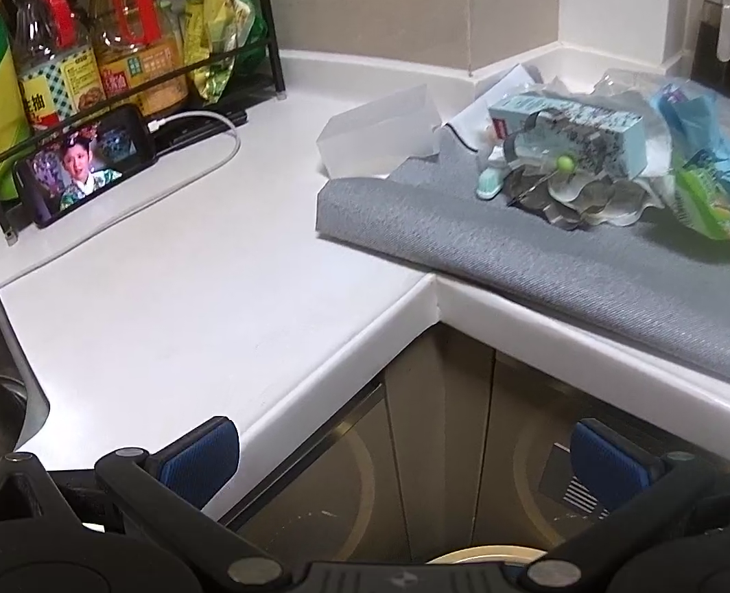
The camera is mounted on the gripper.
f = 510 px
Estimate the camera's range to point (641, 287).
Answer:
259 mm.
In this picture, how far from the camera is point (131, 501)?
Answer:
78 mm.
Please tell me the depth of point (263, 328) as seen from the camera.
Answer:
307 mm.
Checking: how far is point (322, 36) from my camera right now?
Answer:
582 mm.
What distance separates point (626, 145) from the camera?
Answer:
296 mm.
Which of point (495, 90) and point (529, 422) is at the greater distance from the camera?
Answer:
Point (495, 90).
